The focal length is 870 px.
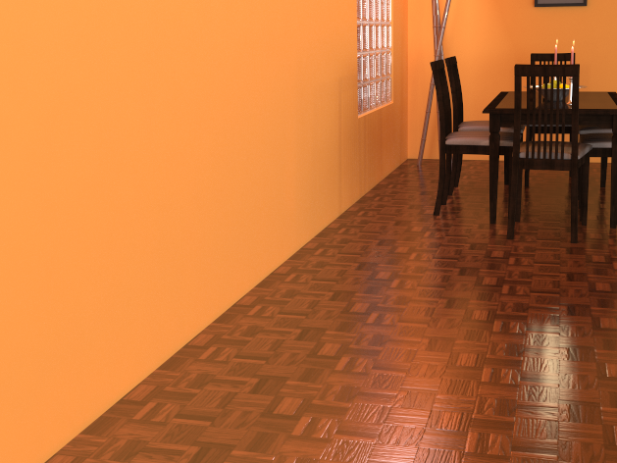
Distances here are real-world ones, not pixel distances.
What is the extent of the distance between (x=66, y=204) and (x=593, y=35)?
490 cm

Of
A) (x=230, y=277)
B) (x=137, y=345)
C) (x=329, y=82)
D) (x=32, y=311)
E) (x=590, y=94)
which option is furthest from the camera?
(x=590, y=94)

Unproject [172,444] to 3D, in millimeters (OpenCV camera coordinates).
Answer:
(-321, 504, 2086)

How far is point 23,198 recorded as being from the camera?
1.89m

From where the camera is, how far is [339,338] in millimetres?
2758

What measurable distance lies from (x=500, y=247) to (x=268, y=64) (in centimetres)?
133

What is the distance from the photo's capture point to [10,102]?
6.02ft

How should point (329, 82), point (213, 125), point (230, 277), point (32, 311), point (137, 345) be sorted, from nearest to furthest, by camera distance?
point (32, 311)
point (137, 345)
point (213, 125)
point (230, 277)
point (329, 82)

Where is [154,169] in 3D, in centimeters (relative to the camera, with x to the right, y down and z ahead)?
(-44, -18, 249)

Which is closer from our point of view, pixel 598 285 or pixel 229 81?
pixel 229 81

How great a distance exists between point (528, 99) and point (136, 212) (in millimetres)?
2112

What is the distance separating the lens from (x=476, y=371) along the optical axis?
2466 millimetres

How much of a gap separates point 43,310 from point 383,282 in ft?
5.36

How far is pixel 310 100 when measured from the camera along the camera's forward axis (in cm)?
397

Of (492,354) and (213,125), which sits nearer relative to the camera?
(492,354)

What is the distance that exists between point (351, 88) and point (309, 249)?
1.23 metres

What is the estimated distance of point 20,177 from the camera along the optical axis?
6.17 feet

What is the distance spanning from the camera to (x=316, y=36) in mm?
4024

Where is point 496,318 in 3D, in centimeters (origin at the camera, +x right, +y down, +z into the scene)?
(63, 29, 291)

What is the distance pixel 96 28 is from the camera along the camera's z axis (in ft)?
7.06

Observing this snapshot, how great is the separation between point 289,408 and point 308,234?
183 cm

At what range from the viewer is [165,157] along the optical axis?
2551 mm

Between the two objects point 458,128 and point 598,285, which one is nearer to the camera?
point 598,285
